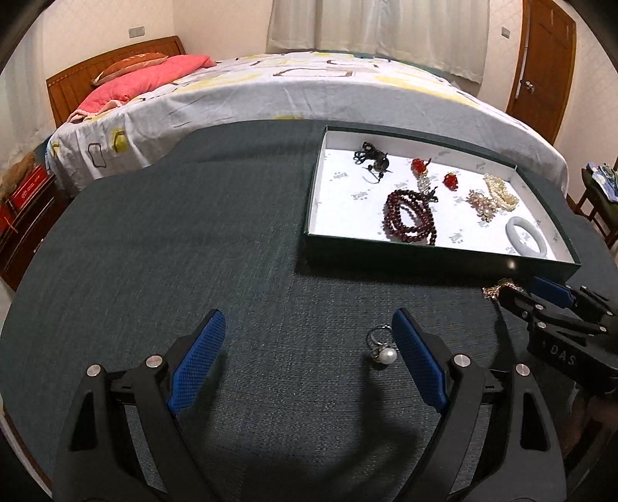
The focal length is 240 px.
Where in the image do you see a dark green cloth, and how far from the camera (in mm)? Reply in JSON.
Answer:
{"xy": [174, 239], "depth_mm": 203}

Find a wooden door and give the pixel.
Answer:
(545, 62)

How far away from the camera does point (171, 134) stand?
49.1 cm

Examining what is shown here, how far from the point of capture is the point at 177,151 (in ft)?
1.23

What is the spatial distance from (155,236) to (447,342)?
275 millimetres

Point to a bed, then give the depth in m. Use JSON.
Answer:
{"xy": [293, 89], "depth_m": 0.425}

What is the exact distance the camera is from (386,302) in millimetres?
163

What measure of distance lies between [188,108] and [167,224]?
432mm

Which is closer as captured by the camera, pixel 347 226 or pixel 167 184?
pixel 347 226

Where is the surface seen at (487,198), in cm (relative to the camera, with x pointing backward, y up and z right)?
(-22.9, 6.3, 22.0)

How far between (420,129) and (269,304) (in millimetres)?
472

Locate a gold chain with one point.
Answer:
[496, 290]

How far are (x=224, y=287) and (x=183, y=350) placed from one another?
0.313ft

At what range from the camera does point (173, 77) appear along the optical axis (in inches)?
32.36

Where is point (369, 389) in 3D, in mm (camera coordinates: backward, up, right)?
(-124, -85, 36)

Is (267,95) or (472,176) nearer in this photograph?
(472,176)

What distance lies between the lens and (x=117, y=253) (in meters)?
0.19

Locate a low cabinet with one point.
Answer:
(27,220)

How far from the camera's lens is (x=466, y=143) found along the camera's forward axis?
397mm

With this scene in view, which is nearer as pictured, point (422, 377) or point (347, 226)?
point (422, 377)

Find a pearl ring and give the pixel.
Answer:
[382,345]

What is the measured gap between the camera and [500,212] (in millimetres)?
233

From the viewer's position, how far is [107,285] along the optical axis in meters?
0.17
